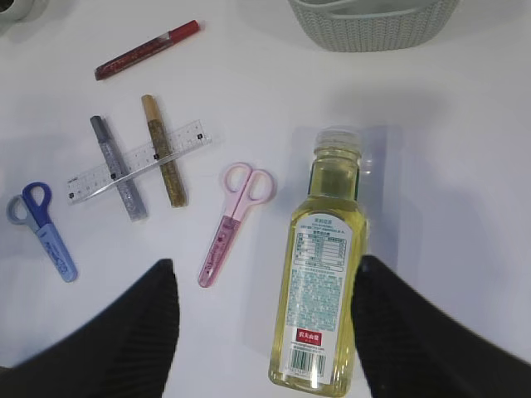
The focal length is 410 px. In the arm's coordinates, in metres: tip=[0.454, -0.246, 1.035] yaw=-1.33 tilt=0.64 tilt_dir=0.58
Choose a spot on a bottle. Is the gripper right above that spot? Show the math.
Bottle: at (312, 356)
Going straight down, the gripper lands at: (320, 260)
Error right in the image ~ -0.008 m
Error up in the image ~ -0.066 m
Image right, in the arm's axes = (cos(yaw), sin(yaw)) = (cos(-1.33), sin(-1.33)) = (0.238, -0.971)
Image up, in the arm's axes = (-sin(yaw), cos(yaw)) = (0.971, 0.238)
Move = error right * image right + error up * image up = -0.008 * (0.238, -0.971) + (-0.066) * (0.971, 0.238) = (-0.066, -0.008) m
Goal = tip + move = (0.454, -0.246) + (-0.066, -0.008) = (0.388, -0.254) m
Distance to move = sqrt((-0.066)**2 + (-0.008)**2) = 0.066 m
Lined up (within 0.02 m)? 0.066 >= 0.02, so no
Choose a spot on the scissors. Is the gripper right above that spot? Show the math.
Scissors: at (37, 220)
Going straight down, the gripper lands at: (320, 260)
Error right in the image ~ -0.305 m
Error up in the image ~ 0.044 m
Image right, in the arm's axes = (cos(yaw), sin(yaw)) = (cos(-1.33), sin(-1.33)) = (0.238, -0.971)
Image up, in the arm's axes = (-sin(yaw), cos(yaw)) = (0.971, 0.238)
Move = error right * image right + error up * image up = -0.305 * (0.238, -0.971) + 0.044 * (0.971, 0.238) = (-0.030, 0.307) m
Goal = tip + move = (0.454, -0.246) + (-0.030, 0.307) = (0.424, 0.061) m
Distance to move = sqrt((-0.030)**2 + 0.307**2) = 0.308 m
Lined up (within 0.02 m)? 0.308 >= 0.02, so no
